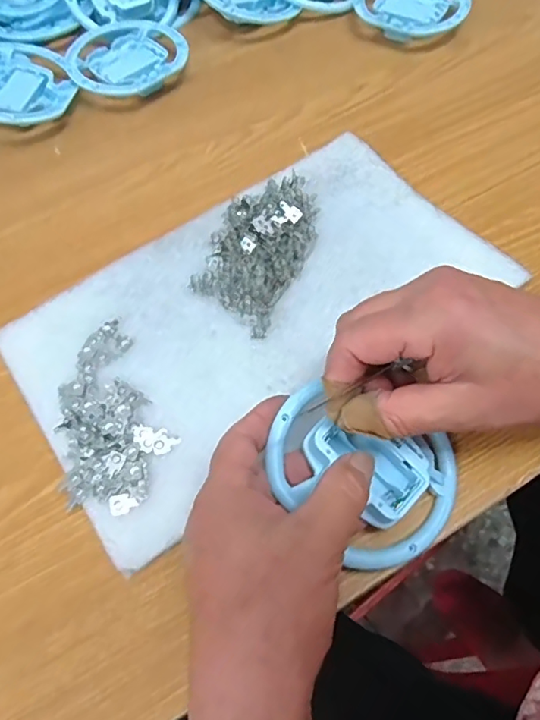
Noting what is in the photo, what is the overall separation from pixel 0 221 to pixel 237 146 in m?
0.197

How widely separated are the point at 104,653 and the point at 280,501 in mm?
115

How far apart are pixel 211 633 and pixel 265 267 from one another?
23.5 cm

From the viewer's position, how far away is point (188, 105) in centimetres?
48.8

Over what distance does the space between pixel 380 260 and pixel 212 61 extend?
293mm

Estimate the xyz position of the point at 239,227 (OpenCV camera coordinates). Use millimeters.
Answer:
(-22, -94, 386)

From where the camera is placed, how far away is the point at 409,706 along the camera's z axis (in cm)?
37.7

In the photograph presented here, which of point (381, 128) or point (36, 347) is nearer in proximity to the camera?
point (36, 347)

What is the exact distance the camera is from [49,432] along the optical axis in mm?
320

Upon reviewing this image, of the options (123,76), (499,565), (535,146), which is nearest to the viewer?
(535,146)

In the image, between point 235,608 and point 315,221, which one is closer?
point 235,608

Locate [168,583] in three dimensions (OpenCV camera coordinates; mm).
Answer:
(-53, 117, 282)

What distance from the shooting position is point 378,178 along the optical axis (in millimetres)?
411

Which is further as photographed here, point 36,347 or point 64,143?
point 64,143

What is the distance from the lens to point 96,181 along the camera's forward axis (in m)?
0.443

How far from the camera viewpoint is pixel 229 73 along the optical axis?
509 mm

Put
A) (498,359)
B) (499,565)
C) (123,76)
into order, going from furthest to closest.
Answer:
(499,565)
(123,76)
(498,359)

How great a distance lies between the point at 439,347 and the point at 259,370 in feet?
0.429

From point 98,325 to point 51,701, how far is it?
21.0cm

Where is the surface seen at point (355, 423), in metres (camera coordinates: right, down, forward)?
(0.041, 0.031, 0.258)

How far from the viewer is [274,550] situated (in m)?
0.212

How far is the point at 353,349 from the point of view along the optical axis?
244 millimetres

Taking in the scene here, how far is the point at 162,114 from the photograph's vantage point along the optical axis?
0.486 metres
